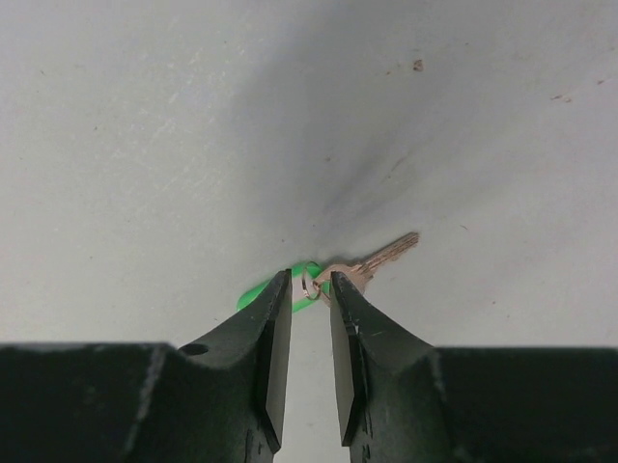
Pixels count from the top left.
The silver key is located 0.04 meters from the end effector's fingertips.
